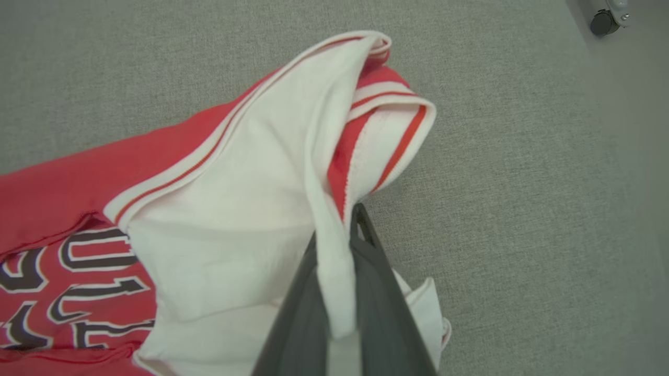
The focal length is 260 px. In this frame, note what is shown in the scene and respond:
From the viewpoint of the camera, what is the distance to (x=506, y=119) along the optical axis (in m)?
0.187

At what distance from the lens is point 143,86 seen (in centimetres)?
18.2

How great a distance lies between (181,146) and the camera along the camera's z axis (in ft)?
0.542

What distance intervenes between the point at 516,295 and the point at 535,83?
15.8cm

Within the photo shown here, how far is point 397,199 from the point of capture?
173 mm

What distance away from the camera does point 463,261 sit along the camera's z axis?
0.554ft

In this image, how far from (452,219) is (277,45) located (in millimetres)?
177

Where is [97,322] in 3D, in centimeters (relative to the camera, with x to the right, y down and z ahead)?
(-14.4, 8.3, 14.9)

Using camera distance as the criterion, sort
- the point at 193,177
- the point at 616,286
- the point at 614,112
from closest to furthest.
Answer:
the point at 193,177, the point at 616,286, the point at 614,112

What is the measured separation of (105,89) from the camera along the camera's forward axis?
18.2 centimetres

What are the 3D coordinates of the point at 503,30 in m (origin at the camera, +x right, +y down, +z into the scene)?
(0.138, -0.127, 0.205)

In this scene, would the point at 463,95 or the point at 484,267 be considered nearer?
the point at 484,267

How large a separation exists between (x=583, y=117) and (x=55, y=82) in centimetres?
40.3

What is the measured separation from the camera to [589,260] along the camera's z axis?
17.2cm

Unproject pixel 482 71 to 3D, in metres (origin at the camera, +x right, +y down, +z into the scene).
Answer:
(0.113, -0.087, 0.194)

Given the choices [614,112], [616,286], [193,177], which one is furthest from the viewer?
[614,112]

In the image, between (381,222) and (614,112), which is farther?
(614,112)

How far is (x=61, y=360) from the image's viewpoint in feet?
0.467

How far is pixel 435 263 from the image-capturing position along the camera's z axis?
168 millimetres

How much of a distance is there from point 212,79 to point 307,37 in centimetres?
7.7

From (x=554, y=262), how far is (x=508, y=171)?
70 mm

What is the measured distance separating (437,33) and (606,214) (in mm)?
183
